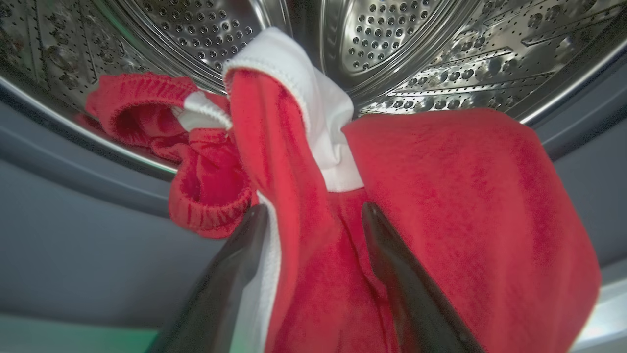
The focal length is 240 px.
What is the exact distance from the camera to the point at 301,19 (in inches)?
11.77

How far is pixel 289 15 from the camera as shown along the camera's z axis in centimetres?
29.6
